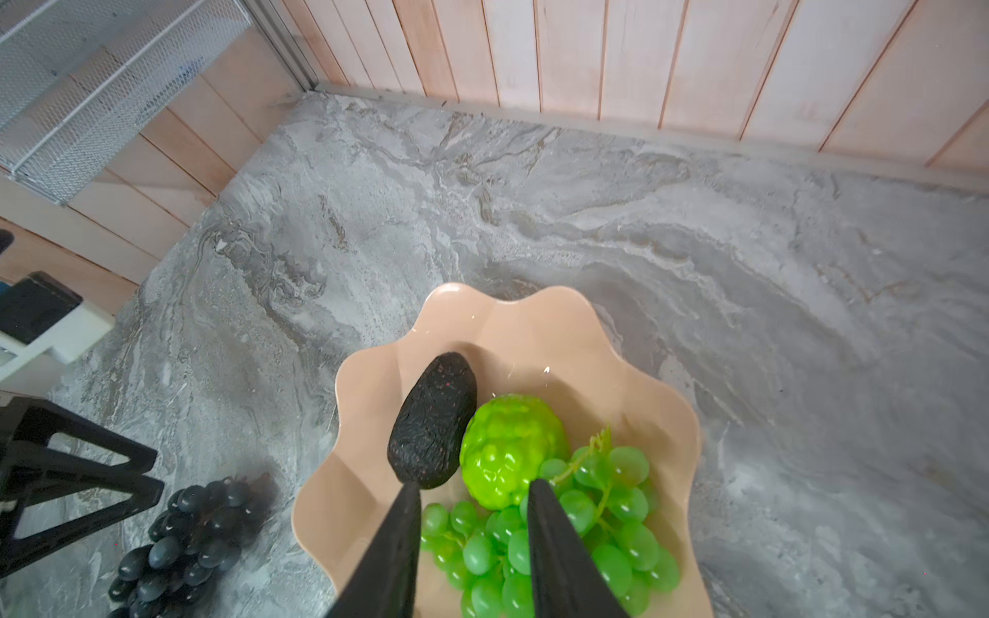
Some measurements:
Query: What's the lateral misalignment of the half-hidden avocado relative to the jaws?
Result: 1.8 cm to the left
Query: Is the fruit bowl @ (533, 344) on the gripper's right or left side?
Result: Right
Query: how far is the fruit bowl in front of gripper along the direction its pointing
Result: 15.9 cm
Query: How far from the camera would you say the half-hidden avocado is?
Result: 23.8 cm
